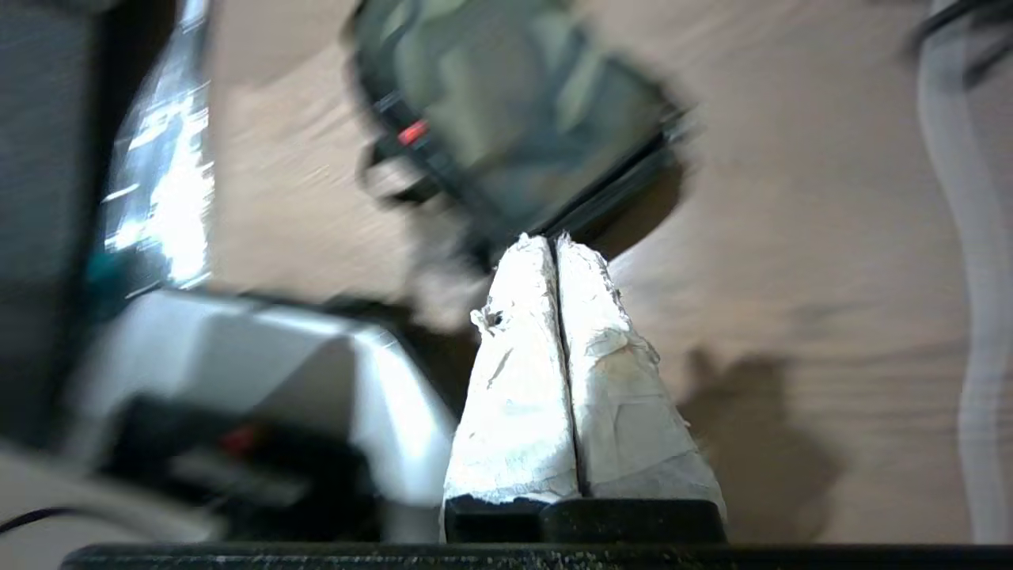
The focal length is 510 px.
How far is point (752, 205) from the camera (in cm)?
58.6
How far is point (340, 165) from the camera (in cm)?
71.3
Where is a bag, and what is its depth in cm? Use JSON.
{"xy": [533, 127], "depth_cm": 47.1}
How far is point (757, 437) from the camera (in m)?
0.587
